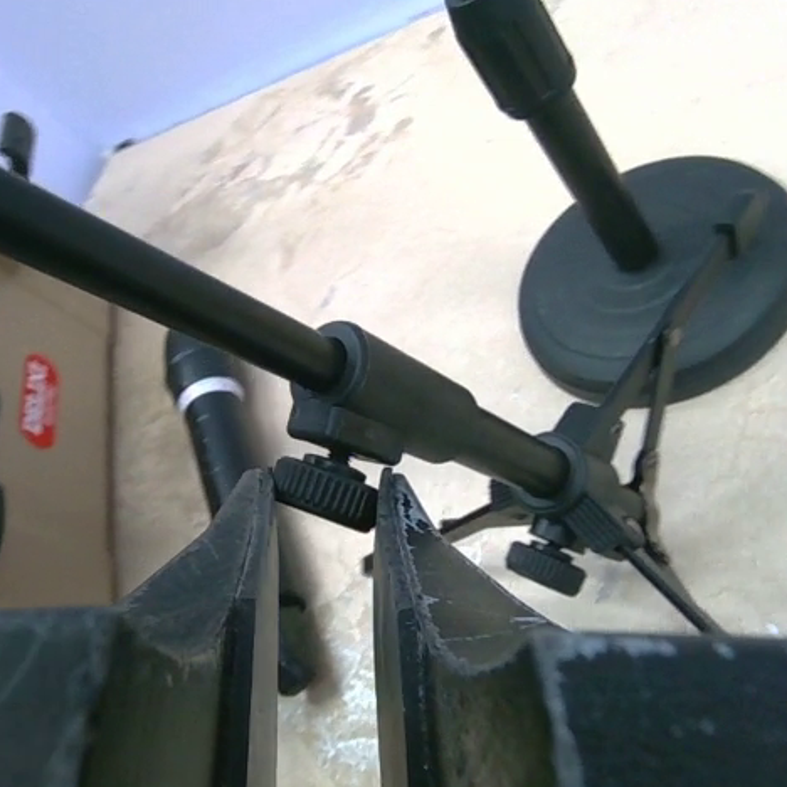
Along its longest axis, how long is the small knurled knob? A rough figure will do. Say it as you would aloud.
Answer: Two centimetres.
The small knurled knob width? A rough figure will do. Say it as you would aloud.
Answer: One centimetre.
